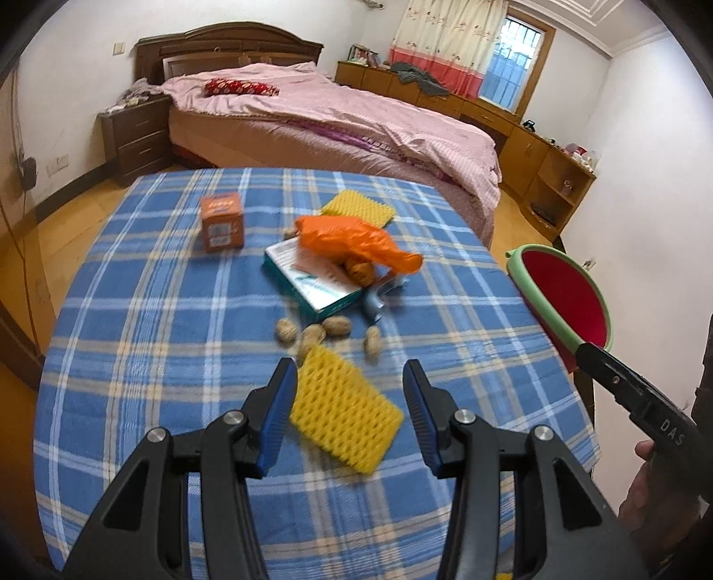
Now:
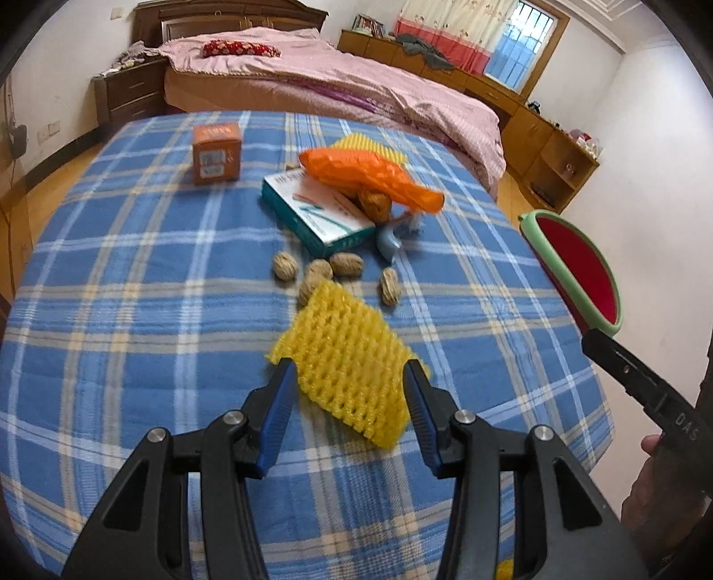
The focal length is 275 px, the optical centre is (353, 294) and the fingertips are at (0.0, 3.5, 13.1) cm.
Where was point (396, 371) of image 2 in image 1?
[373, 414]
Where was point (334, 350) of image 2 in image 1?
[325, 399]
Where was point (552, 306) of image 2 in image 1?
[533, 341]
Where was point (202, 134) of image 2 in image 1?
[209, 208]
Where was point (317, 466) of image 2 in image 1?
[313, 486]
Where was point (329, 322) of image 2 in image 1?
[321, 378]
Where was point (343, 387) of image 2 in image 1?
[331, 427]
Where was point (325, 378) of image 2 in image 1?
[318, 421]
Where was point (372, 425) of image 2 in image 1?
[354, 455]
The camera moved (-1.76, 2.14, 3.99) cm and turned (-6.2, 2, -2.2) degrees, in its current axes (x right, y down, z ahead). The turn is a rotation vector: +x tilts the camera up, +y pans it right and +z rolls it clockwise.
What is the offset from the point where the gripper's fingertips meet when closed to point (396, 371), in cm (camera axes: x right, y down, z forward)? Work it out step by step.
Same point in image 1: (373, 414)
Lens distortion: small
Without the rotation = (373, 414) rotated by (6.2, -2, 2.2) degrees = (359, 380)
Shift in x = 359 - 396 = -37 px
Pixels from centre = 359 - 353 = 6 px
Depth = (focal length * move right - pixels from centre * move ahead) / shift = (275 * (-1.76) - 6 * 3.99) / (-37) = (-484 - 23.94) / (-37) = -507.94 / (-37) = 13.7 cm
Right of the camera ~ 2.2 cm
Down from the camera ~ 4.0 cm
From the fingertips = (right, down, depth) - fingertips = (2.2, 4.0, 13.7) - (0.0, 3.5, 13.1) = (2.2, 0.5, 0.6) cm
Between the fingers? maybe
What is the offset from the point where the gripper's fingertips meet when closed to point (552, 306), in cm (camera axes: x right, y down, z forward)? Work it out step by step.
Same point in image 1: (533, 341)
Lens distortion: too large to triangulate
Estimated depth ~ 24.9 cm
Right of the camera ~ 22.3 cm
Down from the camera ~ 1.3 cm
From the fingertips = (right, down, depth) - fingertips = (22.3, 1.3, 24.9) - (0.0, 3.5, 13.1) = (22.3, -2.2, 11.8) cm
Between the fingers? no
